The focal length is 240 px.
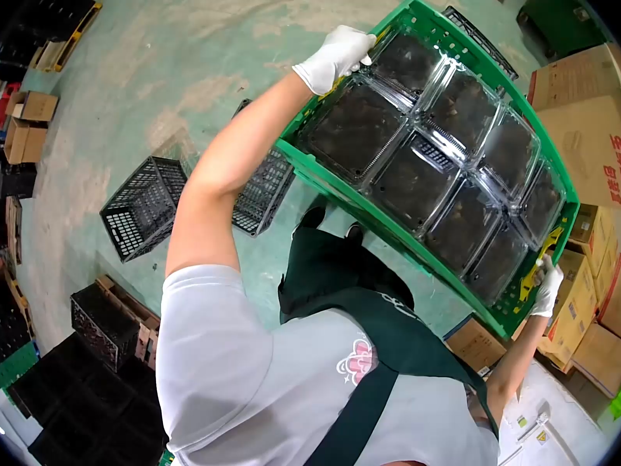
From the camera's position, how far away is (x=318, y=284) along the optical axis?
42.4 cm

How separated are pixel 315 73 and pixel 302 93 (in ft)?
0.097

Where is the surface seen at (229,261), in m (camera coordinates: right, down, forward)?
(-0.075, 0.026, 0.210)

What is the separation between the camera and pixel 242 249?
1.229 metres

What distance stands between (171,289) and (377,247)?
4.034 feet

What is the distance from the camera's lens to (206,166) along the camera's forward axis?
0.223m

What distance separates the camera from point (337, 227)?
51.84 inches

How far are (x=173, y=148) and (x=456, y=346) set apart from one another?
218.0cm

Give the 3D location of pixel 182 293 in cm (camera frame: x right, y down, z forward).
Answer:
(-10.5, 4.9, 17.1)

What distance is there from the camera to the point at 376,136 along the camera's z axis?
0.357 m

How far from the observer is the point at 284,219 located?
1297 millimetres

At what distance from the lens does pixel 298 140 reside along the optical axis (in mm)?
351

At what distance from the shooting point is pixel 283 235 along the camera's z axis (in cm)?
131.0

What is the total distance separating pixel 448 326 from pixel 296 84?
164.2 cm

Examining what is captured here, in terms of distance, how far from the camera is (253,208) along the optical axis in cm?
127.7

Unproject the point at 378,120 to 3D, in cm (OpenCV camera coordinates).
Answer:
(11.2, -18.7, 35.4)
